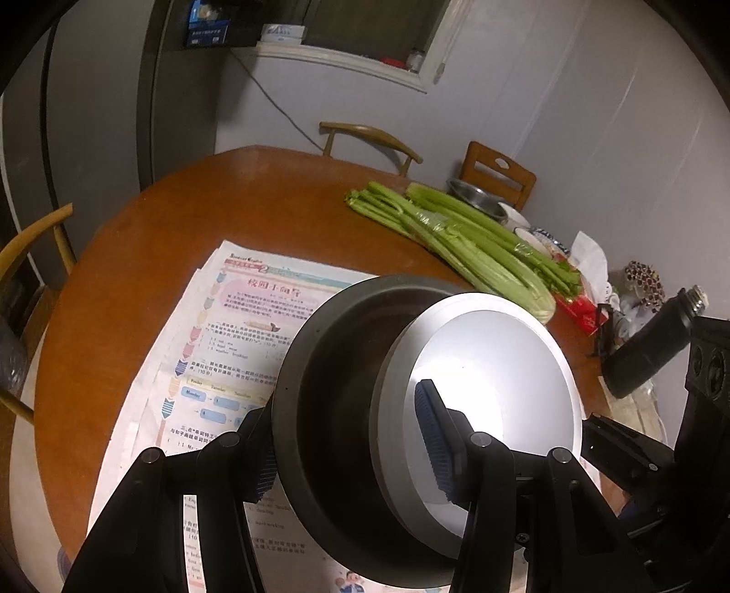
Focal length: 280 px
**How far does the surface at x=195, y=309 lie from the point of view of this shot?**
approximately 25.6 centimeters

**Tell which is farther away: the surface at x=491, y=93 or the round wooden table at x=182, y=218.**
the surface at x=491, y=93

